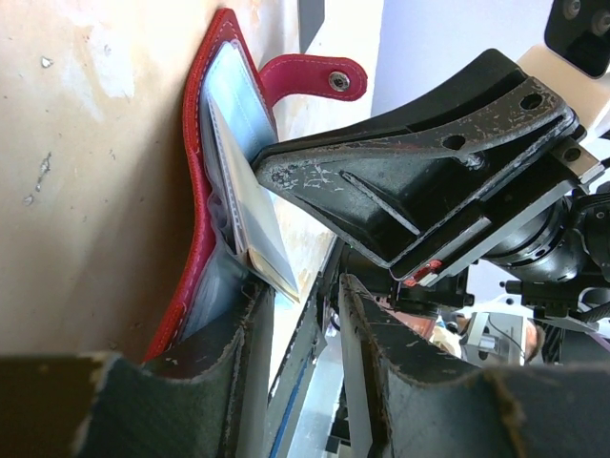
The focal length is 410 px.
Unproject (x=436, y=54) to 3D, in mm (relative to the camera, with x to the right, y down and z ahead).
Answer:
(205, -272, 640)

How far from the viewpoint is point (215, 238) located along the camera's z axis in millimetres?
117

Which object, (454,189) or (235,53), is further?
(454,189)

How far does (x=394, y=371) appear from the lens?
64 mm

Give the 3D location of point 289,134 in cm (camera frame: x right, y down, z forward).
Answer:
(-0.9, -5.5, 23.9)

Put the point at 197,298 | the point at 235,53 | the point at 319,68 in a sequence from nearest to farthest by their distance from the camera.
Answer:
the point at 197,298
the point at 235,53
the point at 319,68

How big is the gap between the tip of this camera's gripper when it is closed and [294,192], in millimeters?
43

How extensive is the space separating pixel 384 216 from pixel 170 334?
12.3 centimetres

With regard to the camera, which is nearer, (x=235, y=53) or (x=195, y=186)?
(x=195, y=186)

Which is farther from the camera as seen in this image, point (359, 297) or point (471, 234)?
point (471, 234)

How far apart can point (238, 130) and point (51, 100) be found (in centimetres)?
7.9

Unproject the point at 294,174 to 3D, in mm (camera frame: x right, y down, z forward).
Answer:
(-5, -22, 167)

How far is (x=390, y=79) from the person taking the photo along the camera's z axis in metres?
0.675

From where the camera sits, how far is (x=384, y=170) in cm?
17.6

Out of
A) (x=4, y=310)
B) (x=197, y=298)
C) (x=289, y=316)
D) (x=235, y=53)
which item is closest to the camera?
(x=4, y=310)

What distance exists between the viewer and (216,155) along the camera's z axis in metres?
0.126

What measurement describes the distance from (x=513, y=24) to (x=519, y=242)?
0.524 m

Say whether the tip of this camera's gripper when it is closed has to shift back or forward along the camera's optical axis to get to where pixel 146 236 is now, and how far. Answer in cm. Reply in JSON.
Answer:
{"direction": "back", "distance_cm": 3.1}

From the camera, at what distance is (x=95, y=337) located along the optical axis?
0.104 metres

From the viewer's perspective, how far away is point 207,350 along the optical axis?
79mm

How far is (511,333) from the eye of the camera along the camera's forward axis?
1.022 metres

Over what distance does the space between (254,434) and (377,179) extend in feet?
0.383

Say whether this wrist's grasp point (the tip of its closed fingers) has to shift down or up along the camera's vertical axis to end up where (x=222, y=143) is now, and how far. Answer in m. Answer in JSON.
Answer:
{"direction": "up", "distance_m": 0.046}

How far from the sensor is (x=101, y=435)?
0.033 meters

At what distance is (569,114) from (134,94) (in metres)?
0.156

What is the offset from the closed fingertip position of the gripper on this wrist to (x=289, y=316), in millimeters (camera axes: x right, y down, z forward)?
(-13, 49, 175)

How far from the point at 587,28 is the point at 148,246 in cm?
19.6
